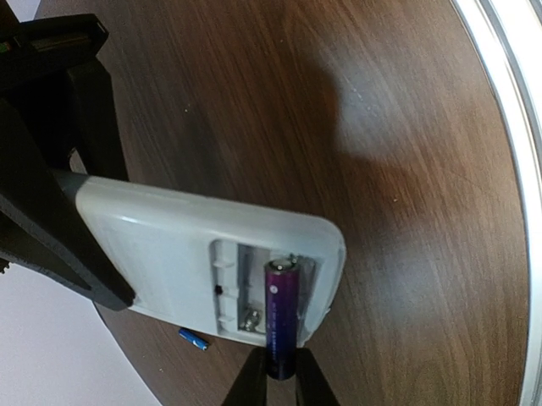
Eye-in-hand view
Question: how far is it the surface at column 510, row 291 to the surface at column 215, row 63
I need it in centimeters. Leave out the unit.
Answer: 24.8

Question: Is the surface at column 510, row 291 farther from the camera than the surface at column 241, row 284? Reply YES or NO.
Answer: YES

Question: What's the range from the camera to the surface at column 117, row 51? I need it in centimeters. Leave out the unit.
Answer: 22.8

